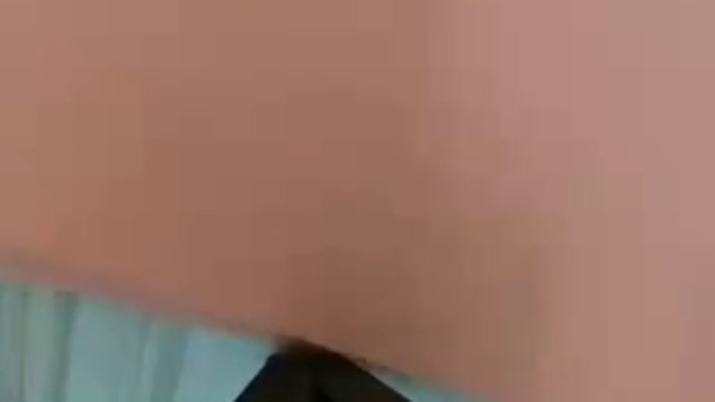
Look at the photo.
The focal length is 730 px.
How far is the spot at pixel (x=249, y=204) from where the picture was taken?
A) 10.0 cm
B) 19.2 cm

A) 10.0 cm

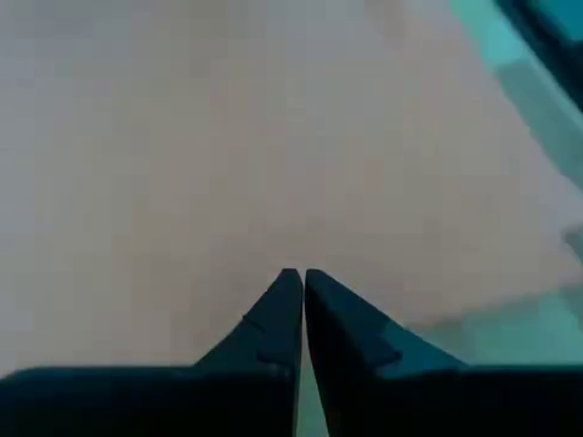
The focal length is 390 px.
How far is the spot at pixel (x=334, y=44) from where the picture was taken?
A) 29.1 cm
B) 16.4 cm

B) 16.4 cm

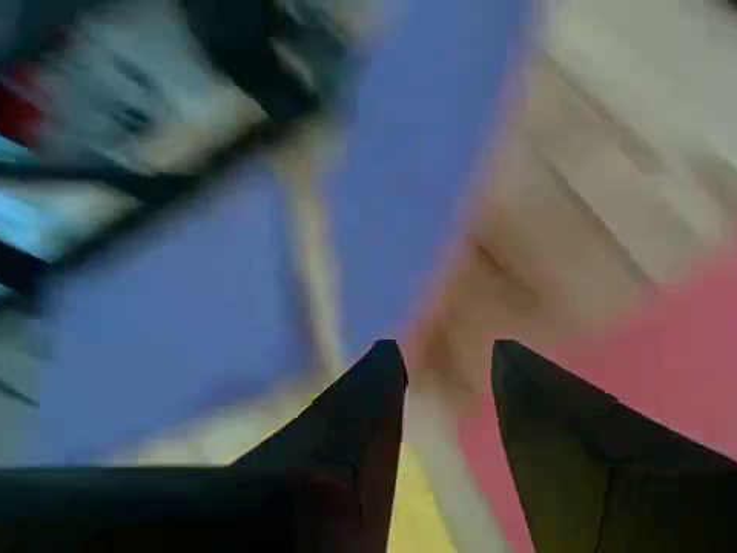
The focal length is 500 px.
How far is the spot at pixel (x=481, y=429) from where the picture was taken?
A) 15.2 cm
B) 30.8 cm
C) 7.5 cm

B) 30.8 cm

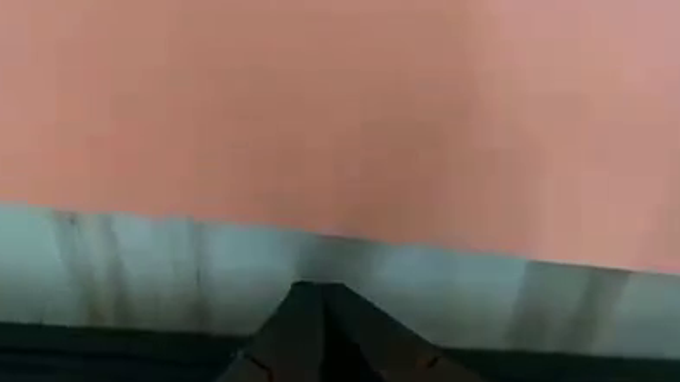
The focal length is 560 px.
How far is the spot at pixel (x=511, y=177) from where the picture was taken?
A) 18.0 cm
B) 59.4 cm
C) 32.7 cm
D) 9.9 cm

D) 9.9 cm

